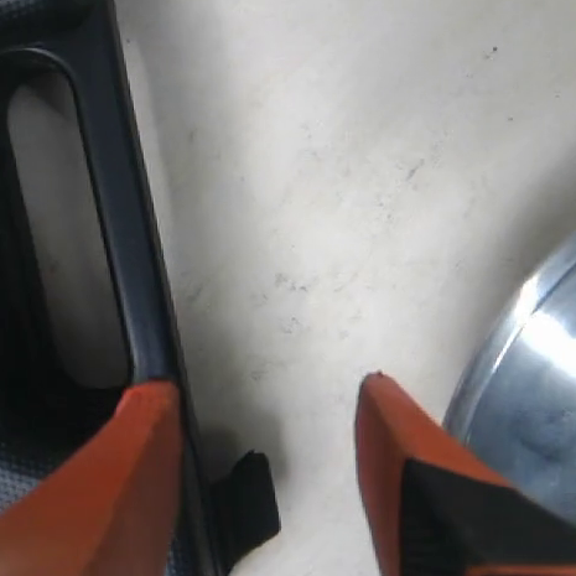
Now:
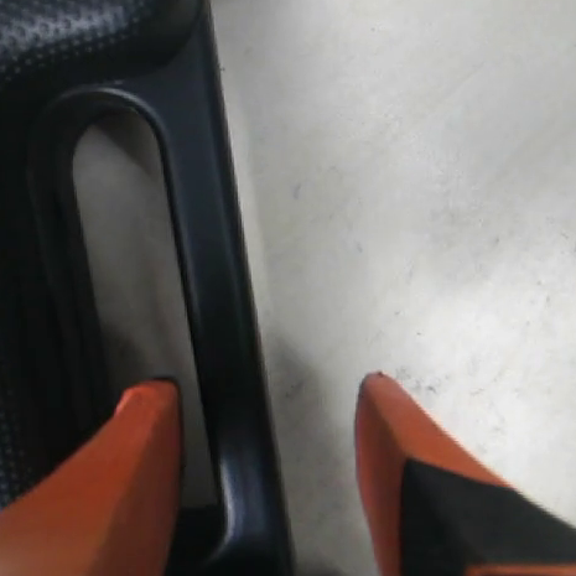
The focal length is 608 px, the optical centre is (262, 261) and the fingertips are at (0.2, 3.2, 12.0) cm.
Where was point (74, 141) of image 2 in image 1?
[6, 93]
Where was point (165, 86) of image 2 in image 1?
[76, 47]
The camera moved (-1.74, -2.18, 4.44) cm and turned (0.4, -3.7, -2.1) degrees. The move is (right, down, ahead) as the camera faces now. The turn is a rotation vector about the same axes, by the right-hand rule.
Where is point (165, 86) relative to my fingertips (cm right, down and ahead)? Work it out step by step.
Match in image 1: (76, 47)
Lens distortion: small
Corrected for the turn = (76, 47) rotated by (-0.4, 3.7, 2.1) degrees = (126, 50)
Parallax in x = 126 - 165 = -39 px
Pixels from centre = 126 - 262 = -136 px
Depth = (focal length * move right - pixels from centre * move ahead) / parallax = (608 * (-1.74) - (-136) * 4.44) / (-39) = (-1057.92 - (-603.84)) / (-39) = -454.08 / (-39) = 11.6 cm
Right of the camera = (x - centre x) * depth / focal length = (165 - 262) * 11.6 / 608 = -1.9 cm
Down from the camera = (y - centre y) * depth / focal length = (86 - 261) * 11.6 / 608 = -3.3 cm
From the fingertips = (right, down, depth) - fingertips = (-1.9, -3.3, 11.6) - (0.2, 3.2, 12.0) = (-2.1, -6.5, -0.4) cm
Is that point where the fingertips would close? no
